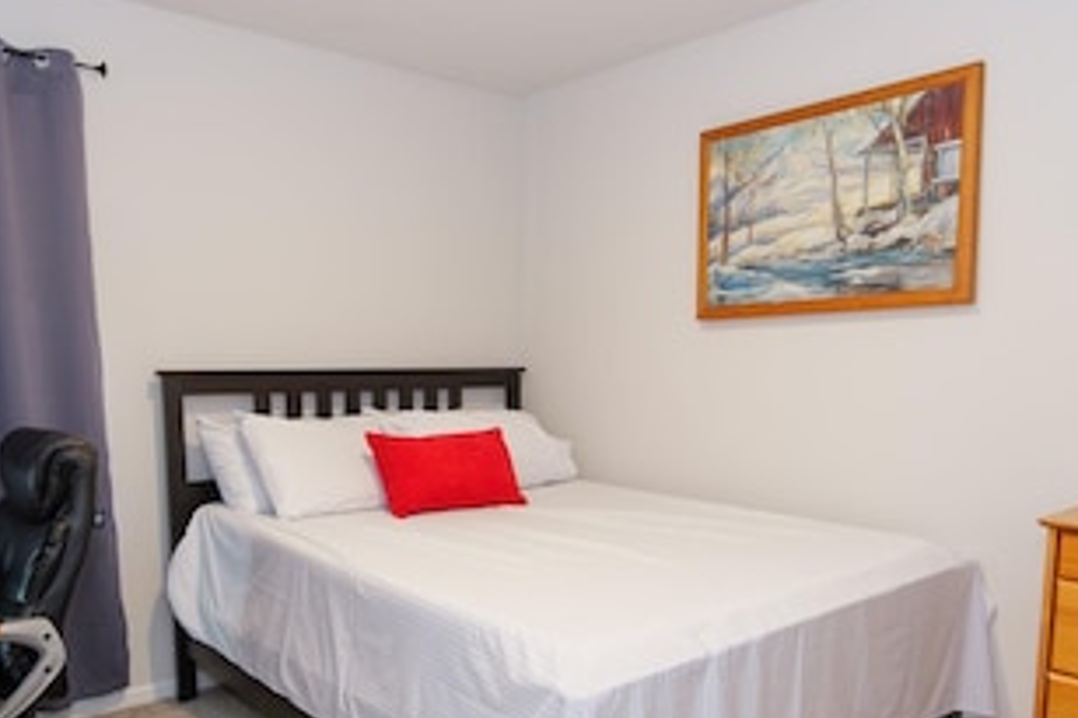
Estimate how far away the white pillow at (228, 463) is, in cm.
306.2
